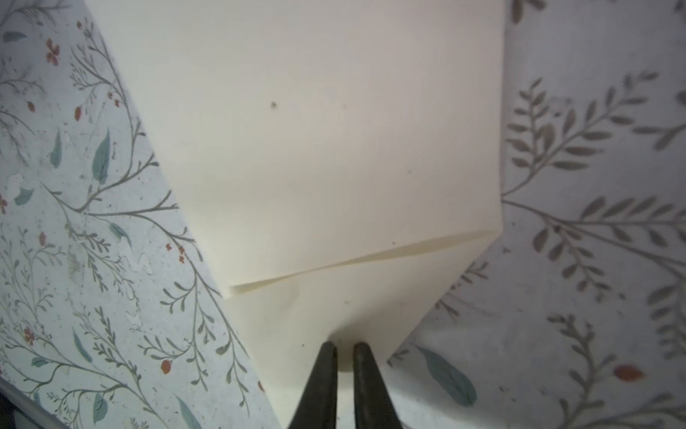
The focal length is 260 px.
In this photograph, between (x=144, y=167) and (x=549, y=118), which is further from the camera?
(x=144, y=167)

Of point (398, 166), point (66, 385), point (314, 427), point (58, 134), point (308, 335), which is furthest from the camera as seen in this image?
point (66, 385)

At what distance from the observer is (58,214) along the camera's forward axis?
0.566 ft

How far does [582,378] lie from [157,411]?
0.739ft

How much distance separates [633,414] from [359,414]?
85 millimetres

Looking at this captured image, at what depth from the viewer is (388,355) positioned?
10.2 centimetres

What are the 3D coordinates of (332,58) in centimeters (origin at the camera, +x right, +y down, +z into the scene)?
(-0.3, -4.5, 7.8)

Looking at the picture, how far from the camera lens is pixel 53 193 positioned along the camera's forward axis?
171 mm

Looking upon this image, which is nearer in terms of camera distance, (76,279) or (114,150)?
(114,150)

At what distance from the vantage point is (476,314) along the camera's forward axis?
0.088 metres

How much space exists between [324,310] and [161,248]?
0.101 meters

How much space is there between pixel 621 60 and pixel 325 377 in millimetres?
115

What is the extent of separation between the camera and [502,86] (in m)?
0.075

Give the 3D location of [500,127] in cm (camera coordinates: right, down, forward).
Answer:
(4.8, -2.5, 7.7)

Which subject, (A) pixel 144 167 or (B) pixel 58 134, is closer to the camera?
(A) pixel 144 167

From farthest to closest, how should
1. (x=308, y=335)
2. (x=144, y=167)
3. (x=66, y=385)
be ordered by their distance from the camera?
(x=66, y=385), (x=144, y=167), (x=308, y=335)

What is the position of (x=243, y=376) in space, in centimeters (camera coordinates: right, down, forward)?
(-5.2, 7.9, 13.3)

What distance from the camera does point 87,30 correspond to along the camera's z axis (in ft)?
0.445

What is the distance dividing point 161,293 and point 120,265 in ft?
0.120

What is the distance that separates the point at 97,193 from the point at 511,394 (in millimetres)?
228

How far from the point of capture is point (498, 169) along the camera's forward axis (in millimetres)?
79

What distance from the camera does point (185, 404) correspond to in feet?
0.507

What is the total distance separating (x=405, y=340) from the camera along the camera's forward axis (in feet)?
0.324
